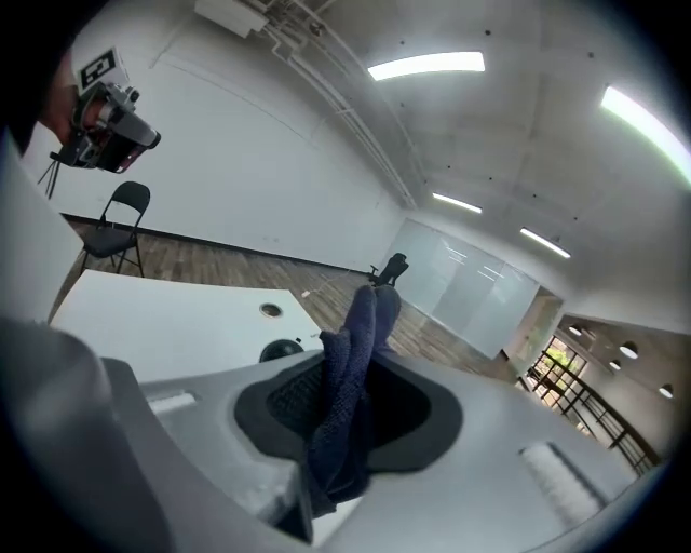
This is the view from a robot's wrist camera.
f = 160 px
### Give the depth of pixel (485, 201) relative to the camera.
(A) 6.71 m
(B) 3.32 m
B

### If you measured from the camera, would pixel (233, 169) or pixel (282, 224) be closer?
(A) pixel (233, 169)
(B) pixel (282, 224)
A

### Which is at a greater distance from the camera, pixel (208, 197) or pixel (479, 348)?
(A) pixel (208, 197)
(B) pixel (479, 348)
B

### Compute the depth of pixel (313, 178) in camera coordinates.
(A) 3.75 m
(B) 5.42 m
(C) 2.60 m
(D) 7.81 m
C

